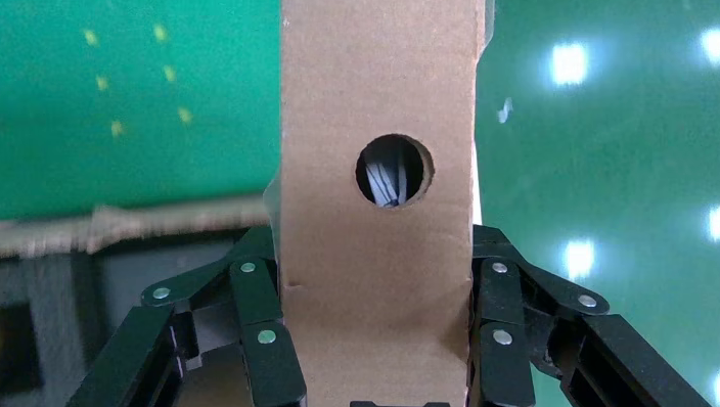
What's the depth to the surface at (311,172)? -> 0.112 m.
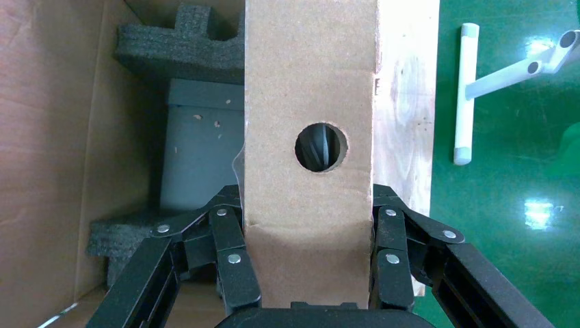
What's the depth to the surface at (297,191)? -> 0.114 m.
